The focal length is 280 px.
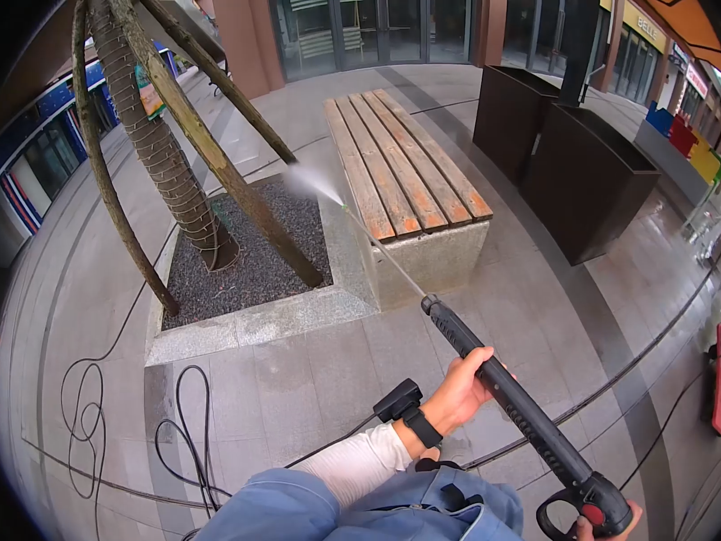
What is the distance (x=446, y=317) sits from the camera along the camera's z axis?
416 mm

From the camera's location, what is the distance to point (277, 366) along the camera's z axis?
1337mm

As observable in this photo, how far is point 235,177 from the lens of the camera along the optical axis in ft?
3.43

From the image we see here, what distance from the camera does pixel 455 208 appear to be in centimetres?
102.0

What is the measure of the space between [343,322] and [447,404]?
3.724 feet

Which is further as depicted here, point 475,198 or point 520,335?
point 520,335

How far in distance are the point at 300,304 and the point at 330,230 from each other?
54.7 cm

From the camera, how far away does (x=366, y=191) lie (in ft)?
3.73

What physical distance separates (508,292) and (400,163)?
940 millimetres

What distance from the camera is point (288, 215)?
2.01 m

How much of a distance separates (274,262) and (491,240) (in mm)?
1419

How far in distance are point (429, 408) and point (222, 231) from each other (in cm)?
167.4

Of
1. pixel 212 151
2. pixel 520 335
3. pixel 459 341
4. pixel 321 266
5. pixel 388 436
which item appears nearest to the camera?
pixel 388 436

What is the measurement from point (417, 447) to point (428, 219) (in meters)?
0.84

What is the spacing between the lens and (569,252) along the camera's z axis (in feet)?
5.05

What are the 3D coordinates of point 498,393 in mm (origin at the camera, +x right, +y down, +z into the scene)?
(178, 161, 304)

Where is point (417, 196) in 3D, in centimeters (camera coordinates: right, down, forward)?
(22.9, -29.8, 107.8)

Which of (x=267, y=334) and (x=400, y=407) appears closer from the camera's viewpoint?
(x=400, y=407)

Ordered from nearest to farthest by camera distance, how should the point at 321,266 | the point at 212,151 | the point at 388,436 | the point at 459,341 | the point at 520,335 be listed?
the point at 388,436 < the point at 459,341 < the point at 212,151 < the point at 520,335 < the point at 321,266

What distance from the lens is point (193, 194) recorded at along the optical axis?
133.0 cm

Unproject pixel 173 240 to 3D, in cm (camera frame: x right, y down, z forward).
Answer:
(-161.0, -26.1, 197.0)

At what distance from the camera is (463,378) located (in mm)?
318

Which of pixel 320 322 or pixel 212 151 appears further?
pixel 320 322
